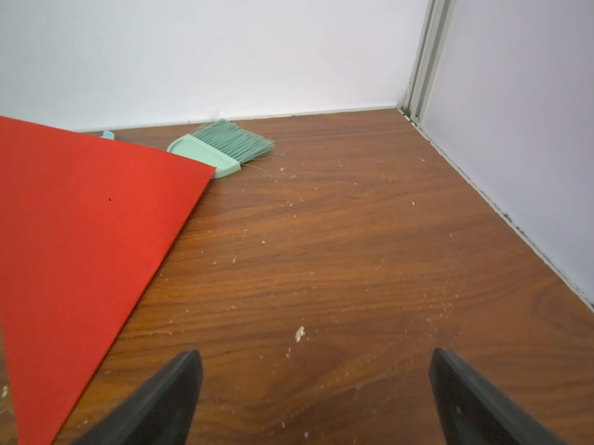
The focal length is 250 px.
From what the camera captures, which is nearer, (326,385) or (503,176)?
(326,385)

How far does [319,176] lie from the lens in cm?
33.1

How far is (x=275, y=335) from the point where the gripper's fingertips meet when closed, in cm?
9.6

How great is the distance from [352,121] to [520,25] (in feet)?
0.779

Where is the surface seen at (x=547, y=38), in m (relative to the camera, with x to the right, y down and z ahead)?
(0.254, -0.174, 0.244)

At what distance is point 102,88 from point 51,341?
381 mm

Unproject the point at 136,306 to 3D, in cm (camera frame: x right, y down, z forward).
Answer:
(-13.1, 6.5, 21.0)

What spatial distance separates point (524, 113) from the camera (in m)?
0.277

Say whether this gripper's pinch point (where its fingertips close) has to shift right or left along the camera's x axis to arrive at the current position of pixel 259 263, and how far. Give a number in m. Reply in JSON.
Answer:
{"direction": "left", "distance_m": 0.038}

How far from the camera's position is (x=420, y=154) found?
1.168 feet

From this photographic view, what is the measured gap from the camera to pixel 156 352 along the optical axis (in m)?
0.183

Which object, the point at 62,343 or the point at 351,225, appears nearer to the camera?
the point at 62,343

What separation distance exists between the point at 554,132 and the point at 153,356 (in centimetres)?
41.2

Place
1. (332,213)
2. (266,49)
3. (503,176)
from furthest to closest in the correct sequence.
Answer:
(266,49) > (503,176) > (332,213)

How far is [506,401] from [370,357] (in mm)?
112

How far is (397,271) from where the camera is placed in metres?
0.220

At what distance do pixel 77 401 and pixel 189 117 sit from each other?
15.75 inches

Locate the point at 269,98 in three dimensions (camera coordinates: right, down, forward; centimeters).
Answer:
(-4.7, -20.2, 44.0)

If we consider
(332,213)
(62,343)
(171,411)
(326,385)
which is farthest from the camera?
(332,213)

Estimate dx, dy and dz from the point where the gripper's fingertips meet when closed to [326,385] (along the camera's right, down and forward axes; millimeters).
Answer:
(16, 47, 66)

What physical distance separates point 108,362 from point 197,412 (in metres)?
0.079

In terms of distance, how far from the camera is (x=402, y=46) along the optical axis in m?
0.407

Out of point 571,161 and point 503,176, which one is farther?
point 503,176

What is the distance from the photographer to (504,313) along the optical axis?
0.187 metres

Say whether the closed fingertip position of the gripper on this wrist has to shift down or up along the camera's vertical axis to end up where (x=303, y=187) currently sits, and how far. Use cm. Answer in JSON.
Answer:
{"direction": "up", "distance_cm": 9.2}

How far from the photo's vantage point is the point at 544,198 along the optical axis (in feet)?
0.873

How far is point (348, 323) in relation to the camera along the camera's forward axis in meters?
0.189
